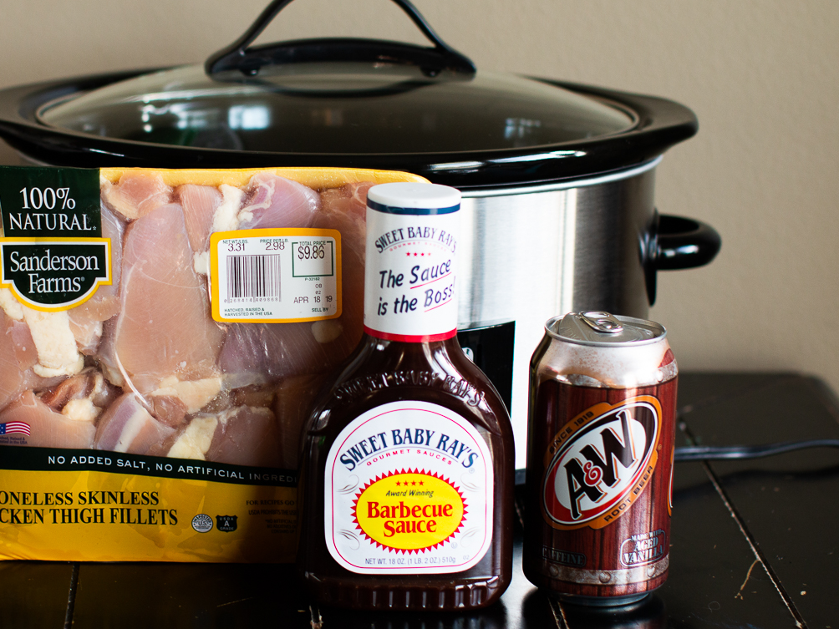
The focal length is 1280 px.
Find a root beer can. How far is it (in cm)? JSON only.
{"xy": [600, 458], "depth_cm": 54.1}
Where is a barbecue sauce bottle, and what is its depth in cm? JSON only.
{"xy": [409, 436], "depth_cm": 53.7}
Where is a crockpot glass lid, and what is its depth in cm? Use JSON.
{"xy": [337, 98], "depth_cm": 64.9}
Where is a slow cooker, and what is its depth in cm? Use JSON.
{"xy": [424, 127], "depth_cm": 62.6}
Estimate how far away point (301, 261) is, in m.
0.563
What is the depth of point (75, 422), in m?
0.573
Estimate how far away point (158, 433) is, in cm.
57.5
